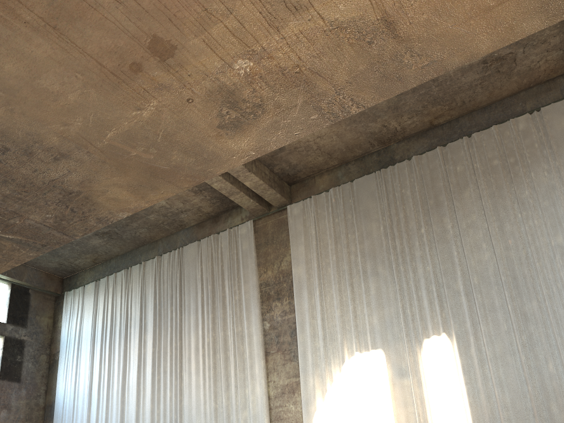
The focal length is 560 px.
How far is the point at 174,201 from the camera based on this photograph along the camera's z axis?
15.2 metres

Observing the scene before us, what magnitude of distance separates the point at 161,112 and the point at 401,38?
64.5 inches

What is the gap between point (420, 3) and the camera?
3.31 m

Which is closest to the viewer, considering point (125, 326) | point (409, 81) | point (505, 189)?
point (409, 81)

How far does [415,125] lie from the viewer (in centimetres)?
1318

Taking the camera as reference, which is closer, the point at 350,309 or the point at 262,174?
the point at 350,309

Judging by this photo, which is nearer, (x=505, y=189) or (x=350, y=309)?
(x=505, y=189)

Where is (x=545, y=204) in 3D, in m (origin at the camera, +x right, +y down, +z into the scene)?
(5.11, -0.12, 10.94)

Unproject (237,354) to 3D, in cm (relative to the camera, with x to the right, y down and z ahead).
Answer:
(-109, 351, 1346)

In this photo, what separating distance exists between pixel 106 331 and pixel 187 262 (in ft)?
11.4

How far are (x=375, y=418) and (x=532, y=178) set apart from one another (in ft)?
19.0

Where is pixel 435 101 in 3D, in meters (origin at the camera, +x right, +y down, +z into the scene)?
(3.33, -2.36, 12.51)

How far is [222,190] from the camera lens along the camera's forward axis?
14.0 metres

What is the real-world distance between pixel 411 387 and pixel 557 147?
5575 millimetres

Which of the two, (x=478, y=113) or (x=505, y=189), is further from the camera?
(x=478, y=113)

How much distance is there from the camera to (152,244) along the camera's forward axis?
17.1 meters

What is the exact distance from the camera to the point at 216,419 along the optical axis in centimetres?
1306

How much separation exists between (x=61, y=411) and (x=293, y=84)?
1567cm

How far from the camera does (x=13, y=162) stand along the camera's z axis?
4.29 meters

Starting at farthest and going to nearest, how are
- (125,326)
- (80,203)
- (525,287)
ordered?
(125,326), (525,287), (80,203)

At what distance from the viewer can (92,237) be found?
16.6 m

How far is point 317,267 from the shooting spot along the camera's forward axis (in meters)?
13.2

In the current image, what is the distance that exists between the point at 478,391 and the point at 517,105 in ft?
20.3
